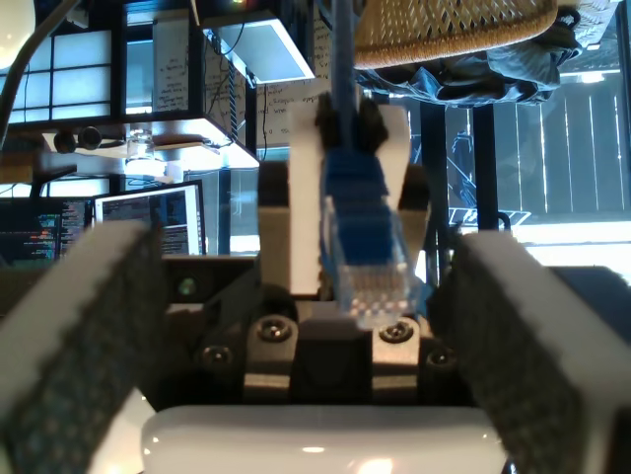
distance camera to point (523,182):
3.394 m.
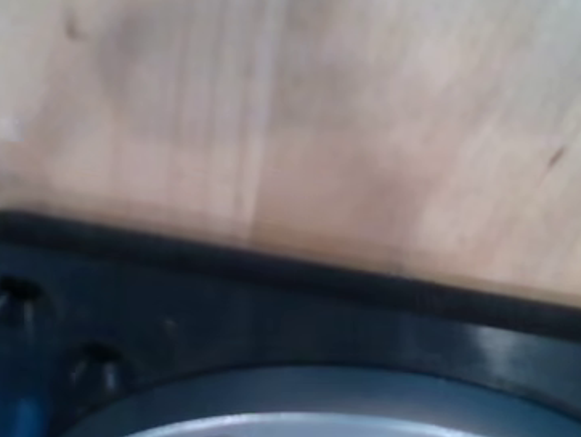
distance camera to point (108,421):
0.144 m.
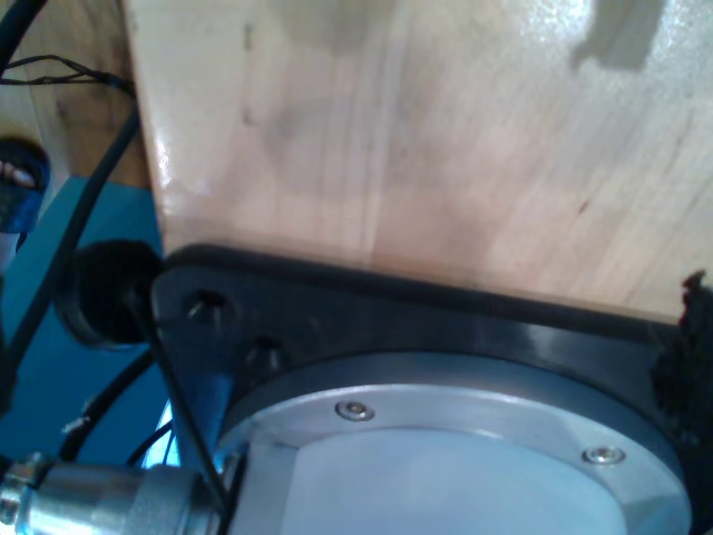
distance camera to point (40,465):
0.158 m.
